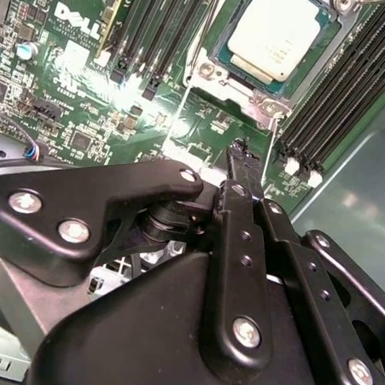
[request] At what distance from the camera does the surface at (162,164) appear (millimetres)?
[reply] approximately 114 millimetres
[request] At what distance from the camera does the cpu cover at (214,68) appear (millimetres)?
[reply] approximately 201 millimetres
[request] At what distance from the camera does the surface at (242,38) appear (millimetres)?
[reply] approximately 189 millimetres
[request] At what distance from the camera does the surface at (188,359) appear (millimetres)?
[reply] approximately 61 millimetres
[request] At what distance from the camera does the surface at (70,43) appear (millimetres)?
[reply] approximately 200 millimetres
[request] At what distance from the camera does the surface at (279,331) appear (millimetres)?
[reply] approximately 76 millimetres
